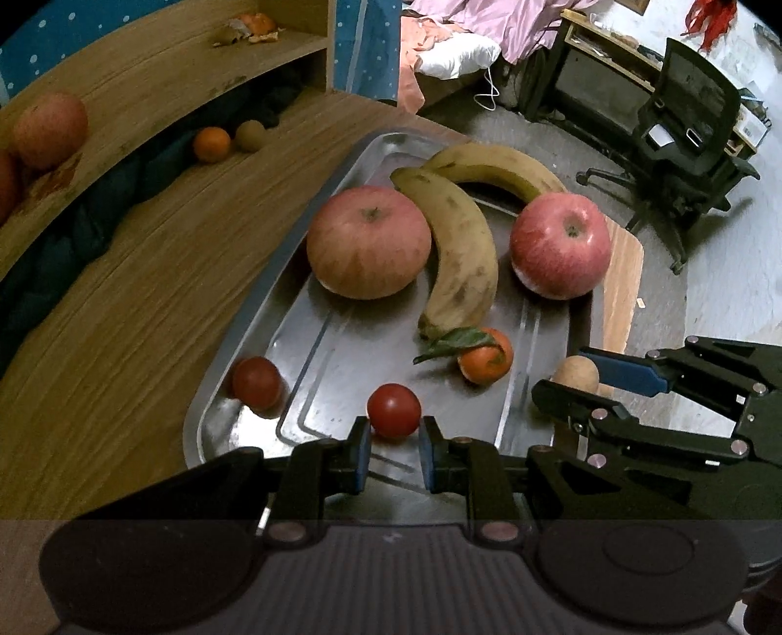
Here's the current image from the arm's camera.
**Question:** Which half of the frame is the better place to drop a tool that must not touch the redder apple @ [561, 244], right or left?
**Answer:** Left.

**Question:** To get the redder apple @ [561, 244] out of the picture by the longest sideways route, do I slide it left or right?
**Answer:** Left.

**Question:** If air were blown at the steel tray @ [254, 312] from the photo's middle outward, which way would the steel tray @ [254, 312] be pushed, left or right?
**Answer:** Left.

